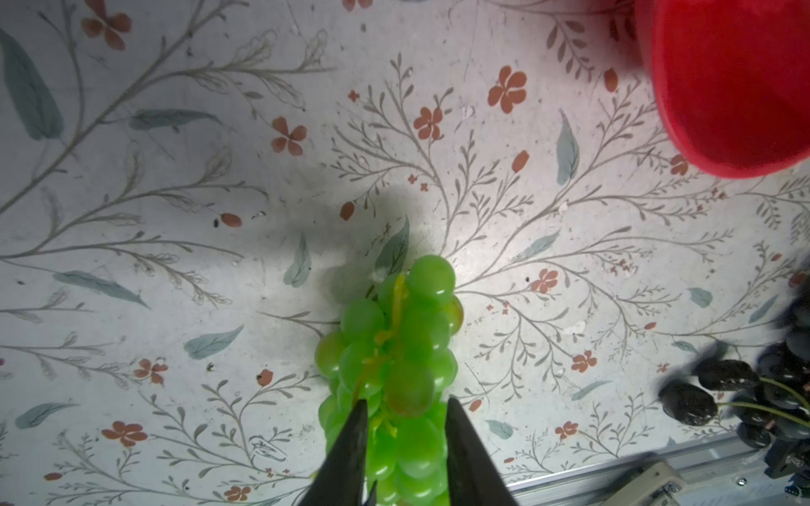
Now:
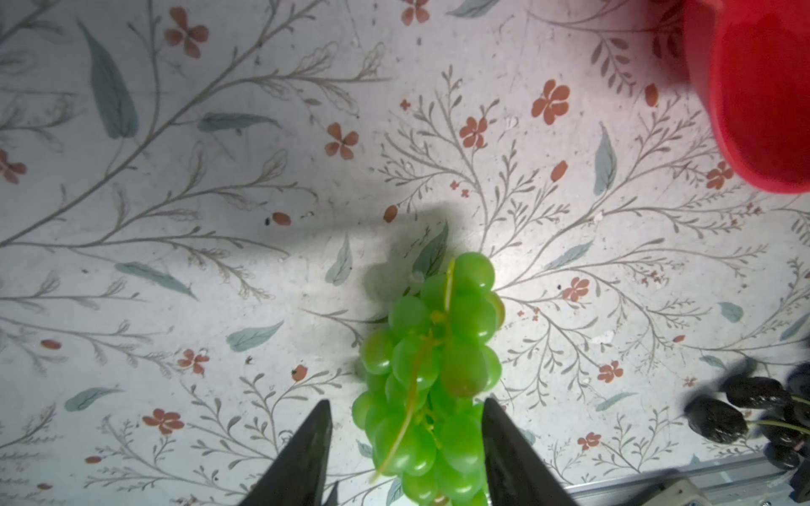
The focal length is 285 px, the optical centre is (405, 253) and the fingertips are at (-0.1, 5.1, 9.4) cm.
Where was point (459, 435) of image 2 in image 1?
[413, 441]
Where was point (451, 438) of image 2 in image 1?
[404, 444]
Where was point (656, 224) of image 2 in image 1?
[622, 212]
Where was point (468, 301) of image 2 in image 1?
[420, 313]
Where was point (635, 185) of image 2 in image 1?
[598, 173]
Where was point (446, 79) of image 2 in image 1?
[396, 68]
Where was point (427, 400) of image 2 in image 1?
[381, 405]
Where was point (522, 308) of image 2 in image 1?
[490, 301]
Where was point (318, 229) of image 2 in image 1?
[271, 229]
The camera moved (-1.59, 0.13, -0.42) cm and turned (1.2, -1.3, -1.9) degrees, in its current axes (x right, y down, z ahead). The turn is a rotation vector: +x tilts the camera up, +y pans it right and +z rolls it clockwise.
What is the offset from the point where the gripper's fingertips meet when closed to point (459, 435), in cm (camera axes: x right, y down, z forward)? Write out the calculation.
Match in image 1: (413, 441)
Lens distortion: small
Corrected for the turn = (413, 441) rotated by (-1.2, 1.3, 1.9) degrees = (413, 450)
Disparity in x = 413 - 459 = -46 px
Pixels from centre = 413 - 405 = 8 px
Depth = (focal length * move right - pixels from centre * move ahead) / disparity = (285 * (-1.59) - 8 * (-0.42)) / (-46) = (-453.15 - (-3.36)) / (-46) = -449.79 / (-46) = 9.8 cm
Right of the camera ~ 1.9 cm
Down from the camera ~ 5.9 cm
From the fingertips = (right, down, depth) - fingertips = (1.9, 5.9, 9.8) - (-0.1, 5.1, 9.4) = (2.0, 0.8, 0.4) cm
If I closed now, would that point be between the fingertips? yes
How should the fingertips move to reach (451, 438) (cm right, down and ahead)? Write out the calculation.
Match in image 1: (404, 444)
Lens distortion: small
Corrected for the turn = (404, 444) rotated by (-1.2, 1.3, 1.9) degrees = (404, 453)
Disparity in x = 404 - 451 = -47 px
Pixels from centre = 404 - 405 = -1 px
Depth = (focal length * move right - pixels from centre * move ahead) / disparity = (285 * (-1.59) - (-1) * (-0.42)) / (-47) = (-453.15 - 0.42) / (-47) = -453.57 / (-47) = 9.7 cm
Right of the camera ~ 1.6 cm
Down from the camera ~ 5.9 cm
From the fingertips = (right, down, depth) - fingertips = (1.6, 5.9, 9.7) - (-0.1, 5.1, 9.4) = (1.7, 0.8, 0.3) cm
If I closed now, would that point be between the fingertips? yes
